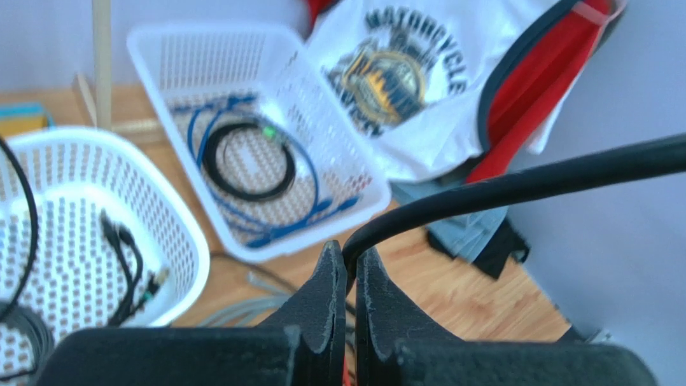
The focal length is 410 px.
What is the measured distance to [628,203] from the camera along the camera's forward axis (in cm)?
66.2

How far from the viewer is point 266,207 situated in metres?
0.615

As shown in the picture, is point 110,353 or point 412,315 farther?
point 412,315

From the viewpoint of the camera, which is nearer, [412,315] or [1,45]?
[412,315]

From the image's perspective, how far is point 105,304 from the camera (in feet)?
1.481

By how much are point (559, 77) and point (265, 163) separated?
17.82 inches

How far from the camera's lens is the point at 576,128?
27.05 inches

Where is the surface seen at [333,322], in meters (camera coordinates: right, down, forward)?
(-0.002, 0.025, 0.080)

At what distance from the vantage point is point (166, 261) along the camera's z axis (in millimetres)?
492

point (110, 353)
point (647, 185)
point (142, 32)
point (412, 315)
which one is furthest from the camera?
point (647, 185)

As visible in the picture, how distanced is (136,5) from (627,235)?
2.785ft

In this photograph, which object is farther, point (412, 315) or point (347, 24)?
point (347, 24)

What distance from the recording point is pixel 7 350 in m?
0.391

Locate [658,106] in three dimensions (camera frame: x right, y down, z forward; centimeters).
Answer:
(46.7, -12.8, 59.5)

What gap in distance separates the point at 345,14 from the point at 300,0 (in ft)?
0.307

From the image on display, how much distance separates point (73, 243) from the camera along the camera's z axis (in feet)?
1.542

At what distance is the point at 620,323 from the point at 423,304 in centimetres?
39.3

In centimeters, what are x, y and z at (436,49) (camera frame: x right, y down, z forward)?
(15.0, -22.9, 65.7)

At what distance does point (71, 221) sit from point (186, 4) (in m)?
0.364

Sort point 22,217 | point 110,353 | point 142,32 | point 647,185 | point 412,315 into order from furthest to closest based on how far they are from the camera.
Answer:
point 647,185 > point 142,32 > point 22,217 > point 412,315 > point 110,353

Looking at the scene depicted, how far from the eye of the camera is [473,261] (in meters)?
0.712

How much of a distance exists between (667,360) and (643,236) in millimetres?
225

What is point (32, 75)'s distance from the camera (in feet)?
1.952
